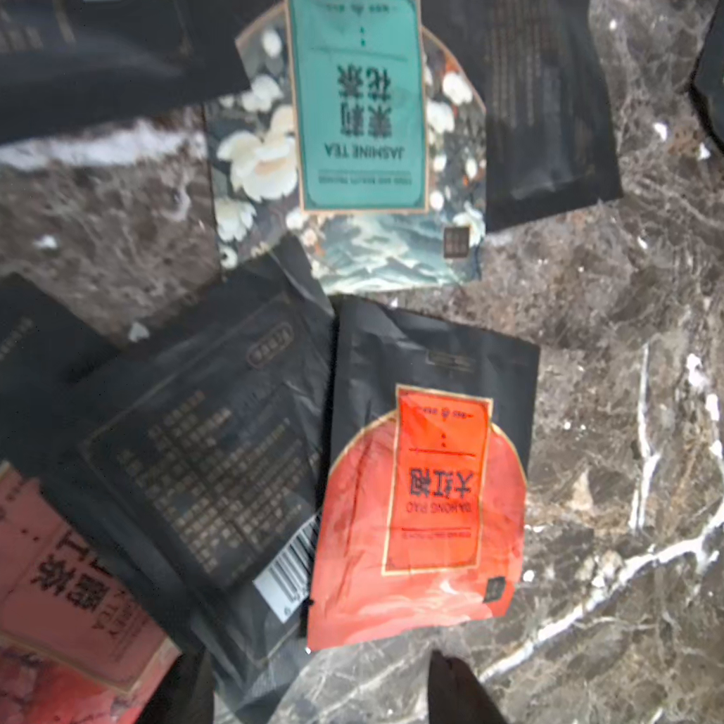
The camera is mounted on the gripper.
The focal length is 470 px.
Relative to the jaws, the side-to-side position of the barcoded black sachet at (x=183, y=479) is 3.4 cm left.
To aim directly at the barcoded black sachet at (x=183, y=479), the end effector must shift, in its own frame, up.
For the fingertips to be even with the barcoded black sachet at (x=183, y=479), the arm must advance 2.7 cm.
